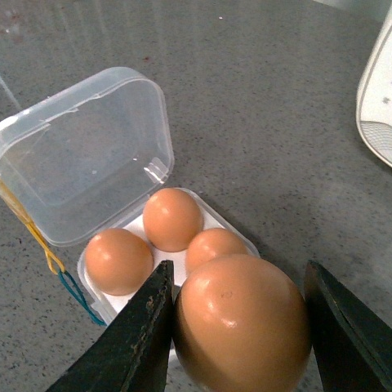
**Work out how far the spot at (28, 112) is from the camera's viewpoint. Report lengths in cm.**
approx. 16.0 cm

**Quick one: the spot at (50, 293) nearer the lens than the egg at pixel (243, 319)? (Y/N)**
N

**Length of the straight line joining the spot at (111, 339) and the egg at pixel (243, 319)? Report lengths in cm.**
approx. 3.2 cm

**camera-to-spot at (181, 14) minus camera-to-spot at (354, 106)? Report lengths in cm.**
approx. 19.4 cm

